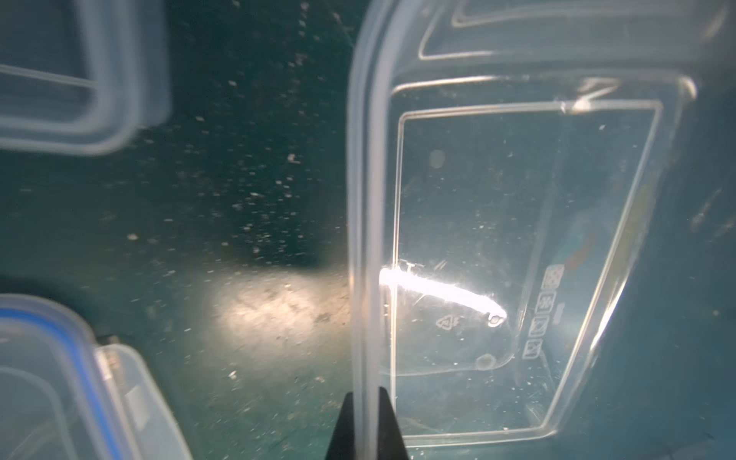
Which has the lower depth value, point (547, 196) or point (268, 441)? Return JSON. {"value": "point (547, 196)"}
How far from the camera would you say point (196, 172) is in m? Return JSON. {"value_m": 0.098}
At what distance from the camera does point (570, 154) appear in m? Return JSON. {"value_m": 0.111}
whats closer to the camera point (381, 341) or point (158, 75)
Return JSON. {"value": "point (158, 75)"}
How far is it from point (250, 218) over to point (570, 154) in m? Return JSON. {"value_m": 0.140}
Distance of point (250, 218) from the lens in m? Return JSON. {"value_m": 0.108}
